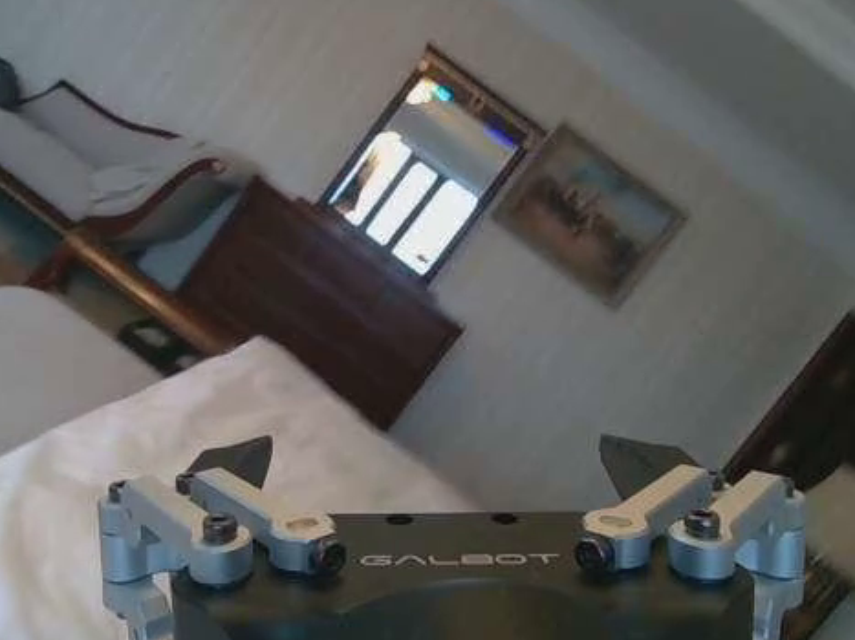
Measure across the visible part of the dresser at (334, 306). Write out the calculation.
Physical size ≈ 113.3 cm
Endpoints: (218, 230), (431, 370)
Size in pixels = √((431 - 218)² + (370 - 230)²) = 255 px
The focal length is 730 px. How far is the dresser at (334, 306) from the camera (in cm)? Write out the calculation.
Depth = focal length · physical size / size in pixels = 730 · 113.3 / 255 = 324.3 cm
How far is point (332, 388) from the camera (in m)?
3.245
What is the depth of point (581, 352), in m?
3.685
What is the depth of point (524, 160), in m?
3.607
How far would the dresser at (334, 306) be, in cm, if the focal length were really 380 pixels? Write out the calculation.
Depth = focal length · physical size / size in pixels = 380 · 113.3 / 255 = 168.8 cm
